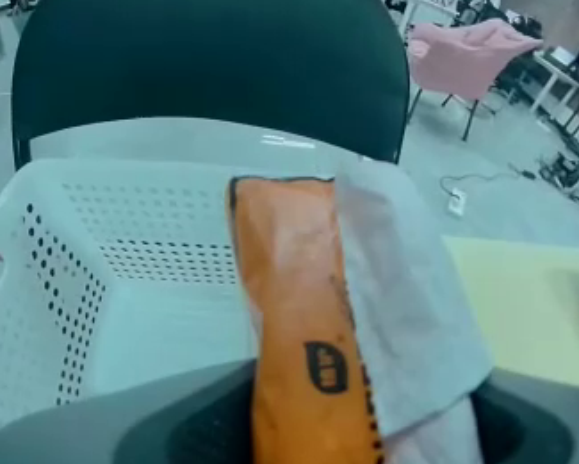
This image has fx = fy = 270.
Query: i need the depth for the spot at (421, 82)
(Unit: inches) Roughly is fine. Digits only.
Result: 57
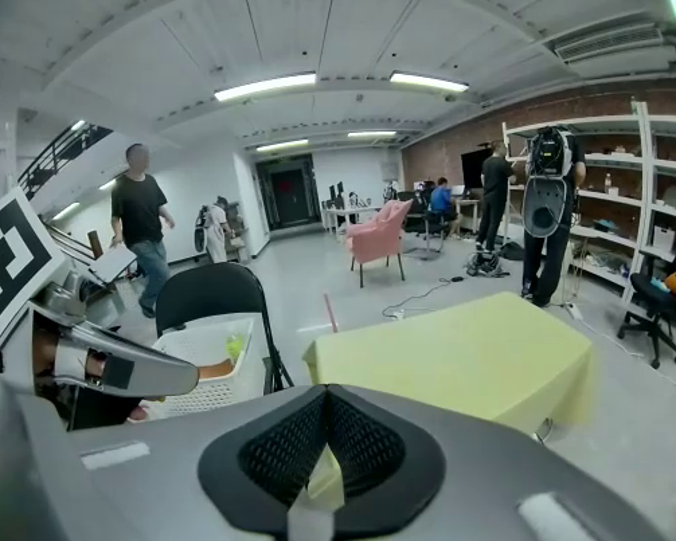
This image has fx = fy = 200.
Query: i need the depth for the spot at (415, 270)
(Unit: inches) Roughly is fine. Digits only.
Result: 96
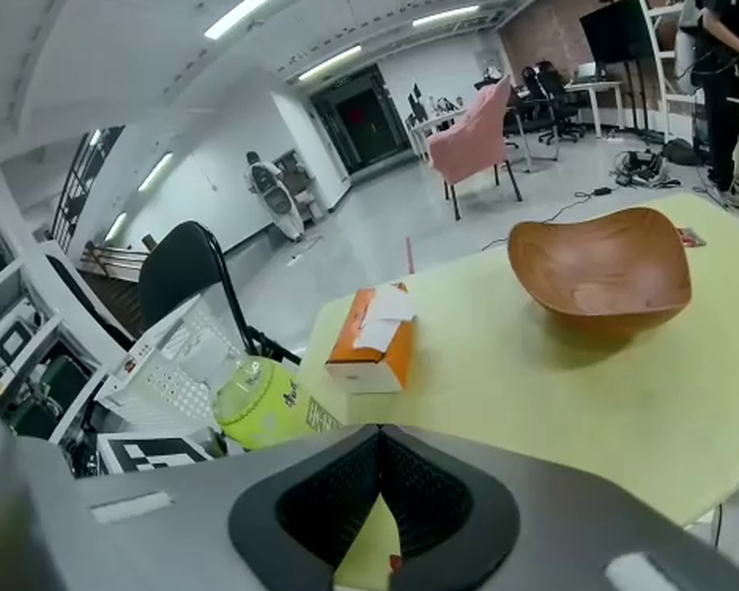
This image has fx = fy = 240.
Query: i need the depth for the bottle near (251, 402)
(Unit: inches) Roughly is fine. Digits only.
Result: 5
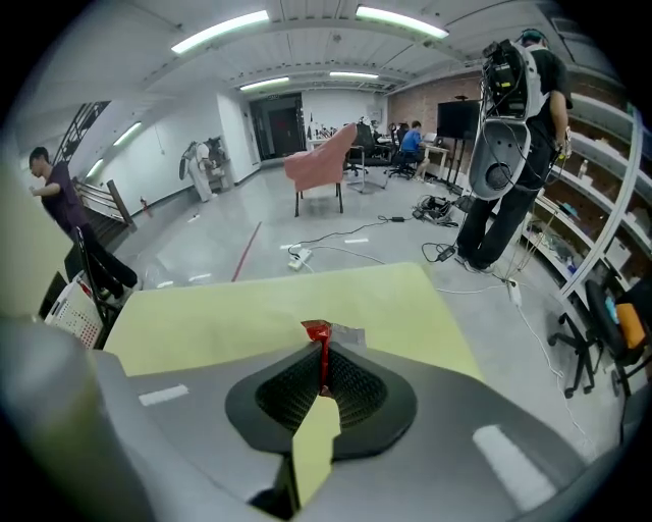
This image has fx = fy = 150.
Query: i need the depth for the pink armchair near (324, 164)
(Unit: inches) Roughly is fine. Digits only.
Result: 50
